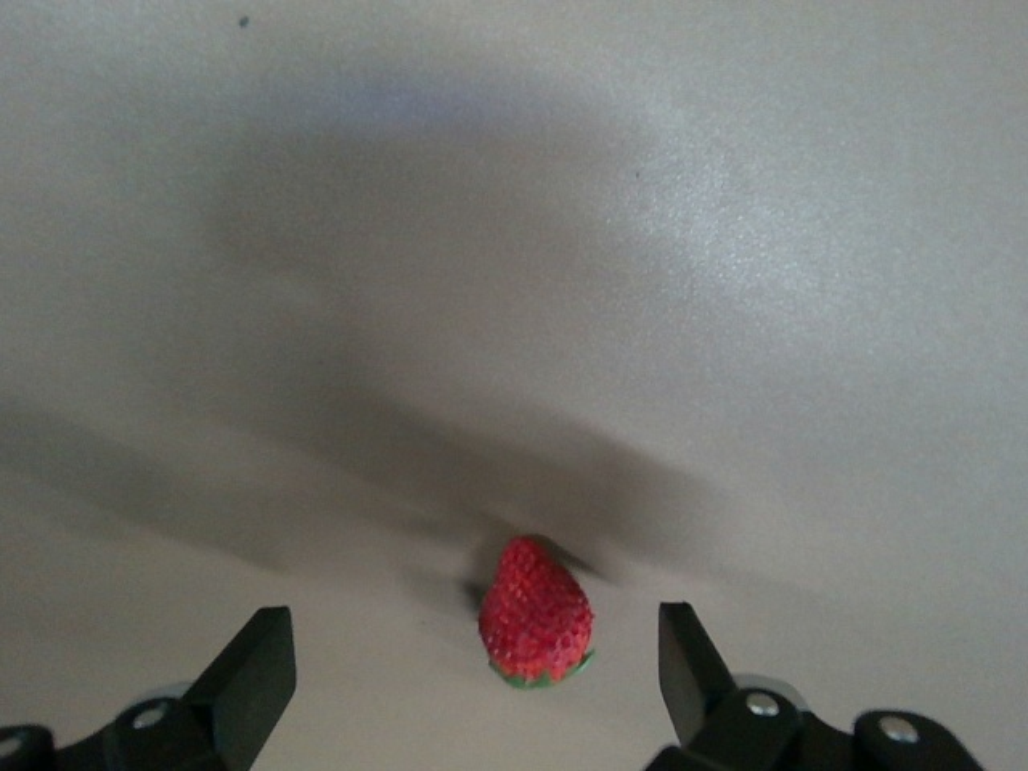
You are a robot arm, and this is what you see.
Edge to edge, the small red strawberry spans one inch.
